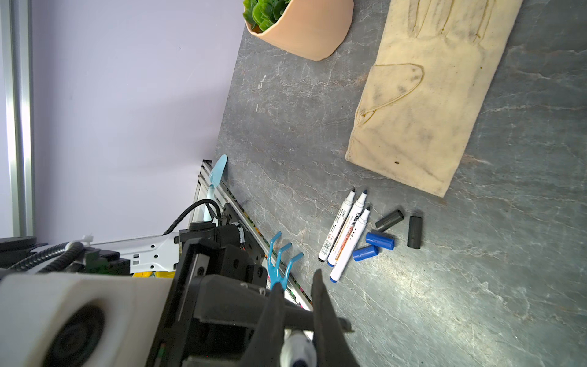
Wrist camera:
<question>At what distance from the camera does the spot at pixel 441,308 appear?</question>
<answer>22.8cm.</answer>
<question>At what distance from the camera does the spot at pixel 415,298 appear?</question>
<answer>24.6cm.</answer>
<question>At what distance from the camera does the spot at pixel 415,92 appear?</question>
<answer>25.0cm.</answer>
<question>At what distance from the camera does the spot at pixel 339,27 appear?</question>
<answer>30.4cm.</answer>
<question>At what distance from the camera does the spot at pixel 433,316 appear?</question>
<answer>23.3cm.</answer>
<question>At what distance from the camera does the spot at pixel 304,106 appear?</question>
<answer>38.5cm.</answer>
